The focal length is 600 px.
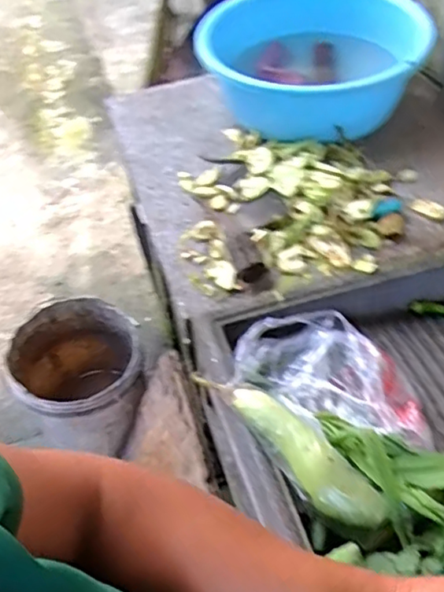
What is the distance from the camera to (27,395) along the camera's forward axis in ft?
4.050

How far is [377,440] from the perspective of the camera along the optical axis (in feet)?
2.060

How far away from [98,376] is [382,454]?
3.671ft

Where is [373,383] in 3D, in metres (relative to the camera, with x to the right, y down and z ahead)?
(0.177, 0.102, 0.694)

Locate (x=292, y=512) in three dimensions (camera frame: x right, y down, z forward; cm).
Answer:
(7.0, 21.5, 58.4)

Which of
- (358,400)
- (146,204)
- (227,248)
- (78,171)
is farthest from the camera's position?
(78,171)

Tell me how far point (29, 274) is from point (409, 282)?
1.503 m

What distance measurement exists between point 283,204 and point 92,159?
1.642 m

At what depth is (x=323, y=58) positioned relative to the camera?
1.182 metres

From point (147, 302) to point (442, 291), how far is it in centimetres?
118.3

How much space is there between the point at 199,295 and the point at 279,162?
10.88 inches

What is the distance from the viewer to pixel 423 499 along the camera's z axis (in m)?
0.596

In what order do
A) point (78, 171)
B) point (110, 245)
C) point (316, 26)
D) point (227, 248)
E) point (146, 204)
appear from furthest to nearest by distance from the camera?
point (78, 171) > point (110, 245) > point (316, 26) > point (146, 204) > point (227, 248)

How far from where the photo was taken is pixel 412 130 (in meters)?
1.126

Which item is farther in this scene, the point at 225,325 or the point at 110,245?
the point at 110,245

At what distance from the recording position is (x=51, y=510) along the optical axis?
1.095ft

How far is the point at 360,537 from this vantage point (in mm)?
607

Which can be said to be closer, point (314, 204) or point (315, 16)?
point (314, 204)

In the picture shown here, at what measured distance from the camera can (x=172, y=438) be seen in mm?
1115

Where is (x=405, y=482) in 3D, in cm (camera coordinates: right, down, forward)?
(19.3, 19.7, 62.3)

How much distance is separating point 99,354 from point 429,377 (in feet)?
3.348

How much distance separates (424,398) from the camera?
2.411 feet

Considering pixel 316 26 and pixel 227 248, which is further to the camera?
pixel 316 26
